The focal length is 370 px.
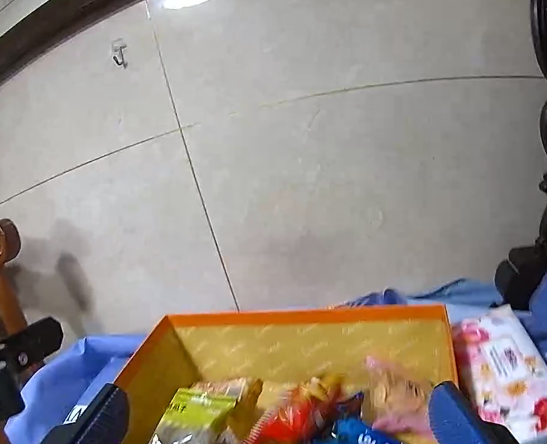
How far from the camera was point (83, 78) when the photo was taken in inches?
18.24

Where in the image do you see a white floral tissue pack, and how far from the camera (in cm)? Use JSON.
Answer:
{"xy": [514, 382], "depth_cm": 25.3}

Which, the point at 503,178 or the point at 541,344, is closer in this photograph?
the point at 541,344

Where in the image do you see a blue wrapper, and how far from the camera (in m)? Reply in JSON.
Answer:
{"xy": [356, 443], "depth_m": 0.293}

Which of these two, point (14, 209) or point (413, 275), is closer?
point (413, 275)

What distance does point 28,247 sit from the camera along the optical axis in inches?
23.23

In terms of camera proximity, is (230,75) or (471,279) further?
(471,279)

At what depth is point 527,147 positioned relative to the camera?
40.9 cm

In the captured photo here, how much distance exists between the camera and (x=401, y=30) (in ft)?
1.283

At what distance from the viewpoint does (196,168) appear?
493 mm

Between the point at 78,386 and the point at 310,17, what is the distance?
640 millimetres

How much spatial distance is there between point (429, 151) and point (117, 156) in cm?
42.4

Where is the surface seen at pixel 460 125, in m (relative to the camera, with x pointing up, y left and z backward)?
(0.130, -0.233, -0.420)

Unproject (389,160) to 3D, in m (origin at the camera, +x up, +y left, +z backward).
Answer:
(0.081, -0.146, -0.451)

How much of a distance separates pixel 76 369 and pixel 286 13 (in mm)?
602

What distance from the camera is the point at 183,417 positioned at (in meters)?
0.354

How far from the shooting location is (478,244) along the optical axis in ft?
1.537

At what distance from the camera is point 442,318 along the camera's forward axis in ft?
1.115

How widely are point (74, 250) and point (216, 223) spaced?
271 mm
